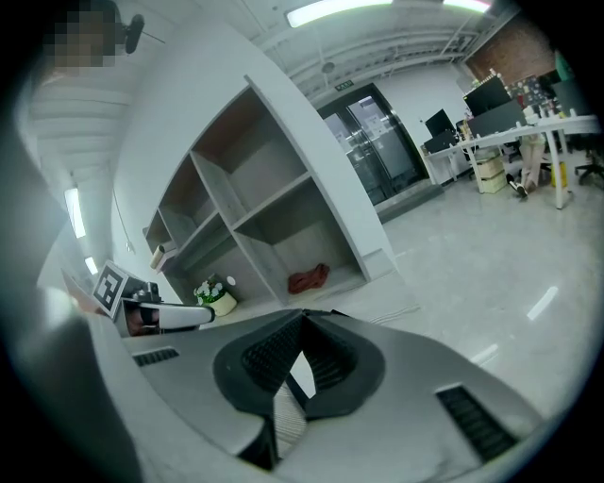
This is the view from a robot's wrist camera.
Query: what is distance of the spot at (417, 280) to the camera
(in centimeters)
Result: 112.9
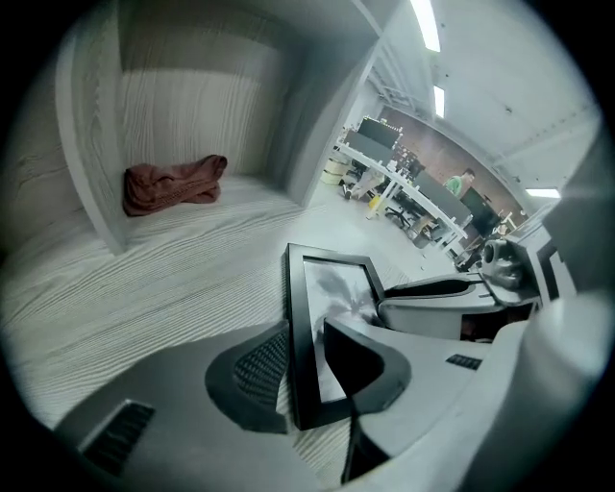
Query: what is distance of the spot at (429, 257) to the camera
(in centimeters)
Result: 221.5
